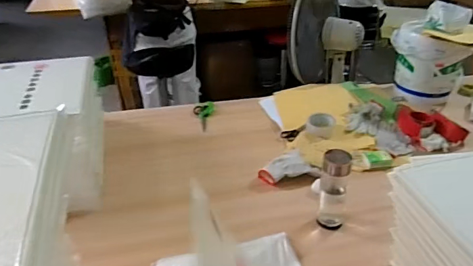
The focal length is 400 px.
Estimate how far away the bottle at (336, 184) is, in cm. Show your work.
Edges: (339, 149), (327, 229)
Real span ≈ 17.8 cm
Apparent span = √((339 − 327)² + (229 − 149)²) = 81 px
Depth = focal length × real span ÷ apparent span = 400 × 17.8 ÷ 81 = 87.9 cm
